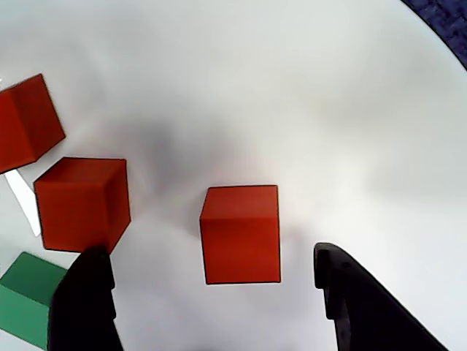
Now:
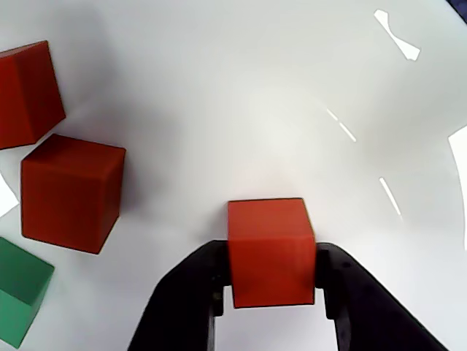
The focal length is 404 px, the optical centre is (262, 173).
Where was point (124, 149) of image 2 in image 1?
[124, 160]
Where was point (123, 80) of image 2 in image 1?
[114, 98]
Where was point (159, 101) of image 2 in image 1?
[148, 111]
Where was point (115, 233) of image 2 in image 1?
[129, 238]
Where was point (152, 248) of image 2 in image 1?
[165, 248]
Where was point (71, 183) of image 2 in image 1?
[77, 195]
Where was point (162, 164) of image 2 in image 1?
[160, 168]
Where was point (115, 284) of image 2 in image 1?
[137, 286]
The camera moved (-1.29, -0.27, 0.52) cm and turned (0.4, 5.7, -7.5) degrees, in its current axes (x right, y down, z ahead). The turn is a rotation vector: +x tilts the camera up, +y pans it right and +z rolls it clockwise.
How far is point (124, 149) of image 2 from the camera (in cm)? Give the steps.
Match in image 1: (124, 160)
Lens distortion: too large to triangulate
Estimated depth ≈ 9.8 cm
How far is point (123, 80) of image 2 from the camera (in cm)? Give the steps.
Match in image 1: (114, 98)
Lens distortion: too large to triangulate
Estimated depth ≈ 9.2 cm
